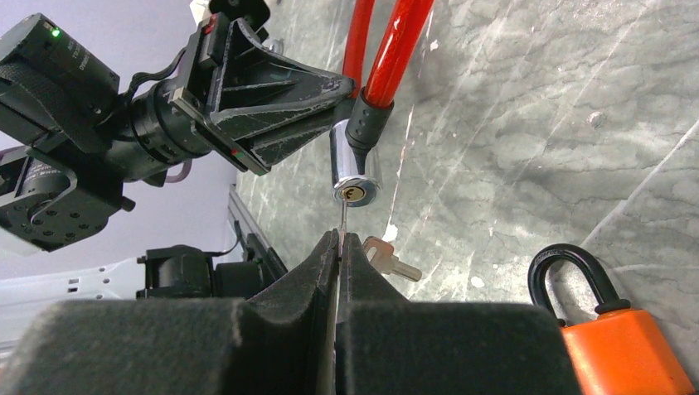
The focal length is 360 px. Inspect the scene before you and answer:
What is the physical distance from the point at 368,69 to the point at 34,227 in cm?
28.5

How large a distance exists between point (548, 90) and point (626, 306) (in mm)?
92

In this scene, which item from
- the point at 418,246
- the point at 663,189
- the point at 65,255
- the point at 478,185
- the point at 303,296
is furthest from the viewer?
the point at 65,255

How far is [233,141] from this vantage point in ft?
0.721

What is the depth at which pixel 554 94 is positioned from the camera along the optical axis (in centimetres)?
15.3

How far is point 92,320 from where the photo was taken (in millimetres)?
32

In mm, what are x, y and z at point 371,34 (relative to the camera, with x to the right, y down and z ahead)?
(18, -129, 282)

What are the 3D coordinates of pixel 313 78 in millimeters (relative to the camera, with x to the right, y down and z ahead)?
(-21, -69, 209)

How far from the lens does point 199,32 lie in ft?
0.800

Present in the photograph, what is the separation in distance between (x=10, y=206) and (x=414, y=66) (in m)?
0.303

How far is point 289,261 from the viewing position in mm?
437

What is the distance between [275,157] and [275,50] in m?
0.298

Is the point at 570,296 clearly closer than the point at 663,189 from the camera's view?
No

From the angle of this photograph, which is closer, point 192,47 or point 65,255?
point 192,47

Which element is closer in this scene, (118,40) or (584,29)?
(584,29)

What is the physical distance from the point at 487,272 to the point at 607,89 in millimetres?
97

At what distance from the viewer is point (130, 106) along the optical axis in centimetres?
24.8

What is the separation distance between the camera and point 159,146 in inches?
9.98

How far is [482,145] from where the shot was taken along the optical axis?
0.186 meters

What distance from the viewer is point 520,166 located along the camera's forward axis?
16.7cm

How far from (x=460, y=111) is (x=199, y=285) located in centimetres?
36.0

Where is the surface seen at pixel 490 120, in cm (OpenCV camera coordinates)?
(7.2, -3.9, 18.2)

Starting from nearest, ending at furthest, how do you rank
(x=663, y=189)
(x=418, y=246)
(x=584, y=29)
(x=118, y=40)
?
(x=663, y=189) < (x=584, y=29) < (x=418, y=246) < (x=118, y=40)
